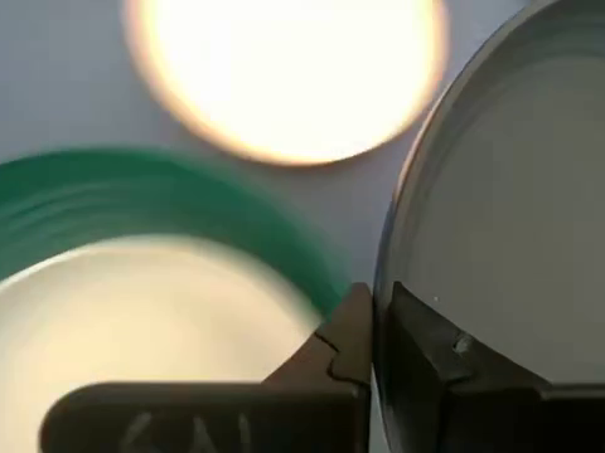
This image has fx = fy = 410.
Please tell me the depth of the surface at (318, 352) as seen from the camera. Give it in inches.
About 2.6 in.
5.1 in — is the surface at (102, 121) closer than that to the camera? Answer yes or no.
No.
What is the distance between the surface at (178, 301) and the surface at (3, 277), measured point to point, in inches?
Close to 3.4 in.
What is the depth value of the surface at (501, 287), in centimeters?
Maybe 12.5 cm.
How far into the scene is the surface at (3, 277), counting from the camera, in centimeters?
About 21.9 cm.
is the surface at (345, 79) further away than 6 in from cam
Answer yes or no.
Yes.
